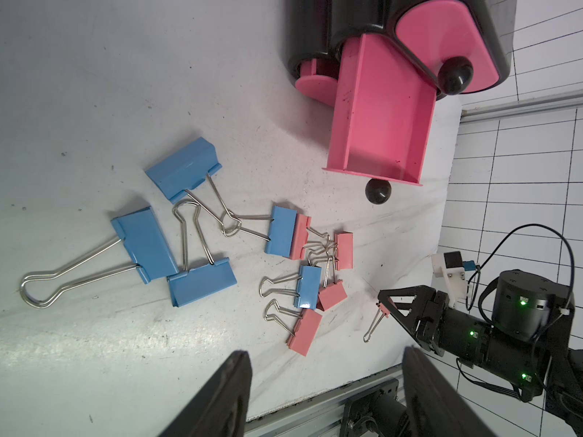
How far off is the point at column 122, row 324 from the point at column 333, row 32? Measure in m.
about 0.276 meters
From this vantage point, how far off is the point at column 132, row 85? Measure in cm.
about 19.1 centimeters
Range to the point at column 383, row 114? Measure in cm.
about 27.0 centimeters
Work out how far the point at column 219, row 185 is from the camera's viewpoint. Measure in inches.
about 9.4 inches
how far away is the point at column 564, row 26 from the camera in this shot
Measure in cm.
about 44.1 centimeters
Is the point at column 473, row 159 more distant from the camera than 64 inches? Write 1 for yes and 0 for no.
0
